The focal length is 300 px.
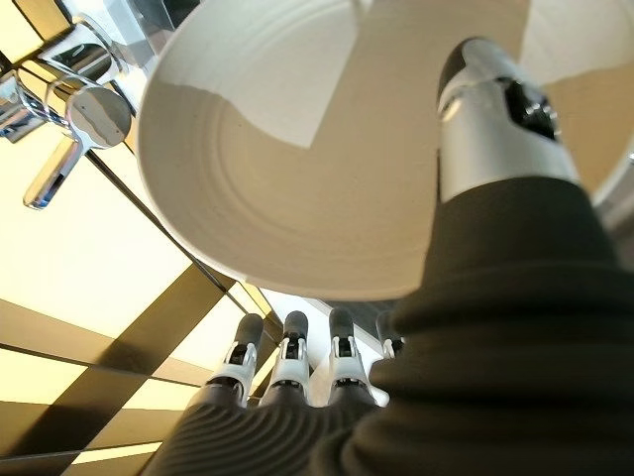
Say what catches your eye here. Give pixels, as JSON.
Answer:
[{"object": "plate", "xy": [297, 148]}]

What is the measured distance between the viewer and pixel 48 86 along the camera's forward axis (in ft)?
0.802

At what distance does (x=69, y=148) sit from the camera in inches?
9.13

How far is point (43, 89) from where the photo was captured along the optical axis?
9.66 inches

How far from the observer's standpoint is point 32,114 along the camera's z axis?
257mm
